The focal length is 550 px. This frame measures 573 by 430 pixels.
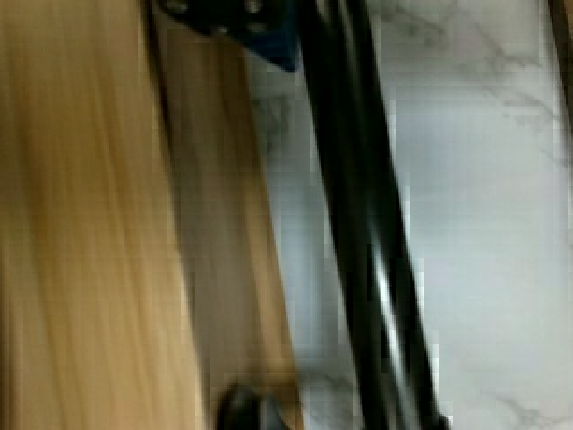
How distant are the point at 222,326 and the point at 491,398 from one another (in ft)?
0.446

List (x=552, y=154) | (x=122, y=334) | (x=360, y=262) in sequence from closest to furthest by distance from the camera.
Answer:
1. (x=122, y=334)
2. (x=360, y=262)
3. (x=552, y=154)

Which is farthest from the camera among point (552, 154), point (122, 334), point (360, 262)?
point (552, 154)

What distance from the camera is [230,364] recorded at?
16.0 centimetres

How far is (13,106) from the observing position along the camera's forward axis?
0.123 m

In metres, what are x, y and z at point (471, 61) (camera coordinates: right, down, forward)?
(0.081, -0.067, 0.237)

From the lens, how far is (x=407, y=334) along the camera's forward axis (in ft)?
0.495

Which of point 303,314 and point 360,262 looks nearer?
point 360,262

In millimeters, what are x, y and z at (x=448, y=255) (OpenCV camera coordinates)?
(70, 17, 235)

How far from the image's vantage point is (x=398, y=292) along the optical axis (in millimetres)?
152

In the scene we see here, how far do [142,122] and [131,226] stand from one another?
2.2 cm

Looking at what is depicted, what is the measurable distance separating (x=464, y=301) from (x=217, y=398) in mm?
133

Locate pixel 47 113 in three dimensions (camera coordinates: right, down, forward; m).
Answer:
(-0.051, -0.022, 0.122)

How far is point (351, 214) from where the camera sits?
15.4 cm

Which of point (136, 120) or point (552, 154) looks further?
point (552, 154)

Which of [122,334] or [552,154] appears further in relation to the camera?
[552,154]

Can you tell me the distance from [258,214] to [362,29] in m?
0.091

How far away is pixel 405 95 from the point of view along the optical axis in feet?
0.792

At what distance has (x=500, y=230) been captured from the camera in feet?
0.762

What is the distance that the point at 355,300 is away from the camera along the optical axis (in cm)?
15.4

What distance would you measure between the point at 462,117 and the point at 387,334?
12.5 centimetres

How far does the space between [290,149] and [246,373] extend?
10.8 cm

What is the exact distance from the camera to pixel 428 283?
23.6 centimetres
